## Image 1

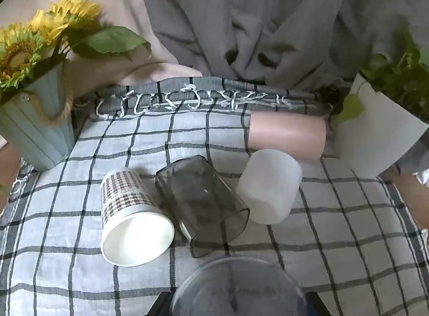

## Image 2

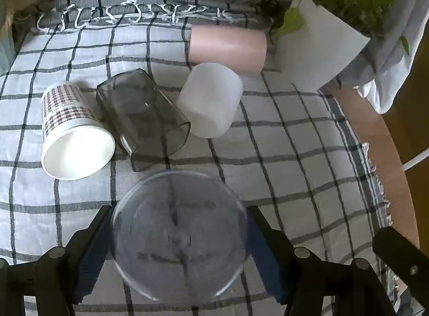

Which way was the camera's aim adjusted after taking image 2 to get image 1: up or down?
up

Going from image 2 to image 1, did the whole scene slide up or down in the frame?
down

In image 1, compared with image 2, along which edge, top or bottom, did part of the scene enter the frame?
top

